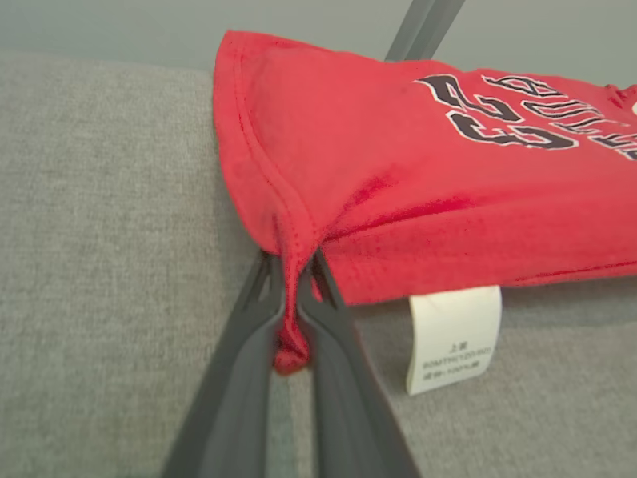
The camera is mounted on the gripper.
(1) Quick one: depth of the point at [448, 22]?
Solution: 51.3 cm
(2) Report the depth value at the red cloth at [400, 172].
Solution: 15.0 cm
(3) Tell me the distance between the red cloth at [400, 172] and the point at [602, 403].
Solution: 11.4 cm
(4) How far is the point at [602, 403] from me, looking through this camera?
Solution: 15.4 cm
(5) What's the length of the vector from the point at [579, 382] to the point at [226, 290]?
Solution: 13.7 cm
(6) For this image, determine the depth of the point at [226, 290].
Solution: 13.1 cm
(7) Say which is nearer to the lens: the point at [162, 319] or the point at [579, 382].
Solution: the point at [162, 319]
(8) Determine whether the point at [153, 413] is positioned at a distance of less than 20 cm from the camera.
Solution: yes
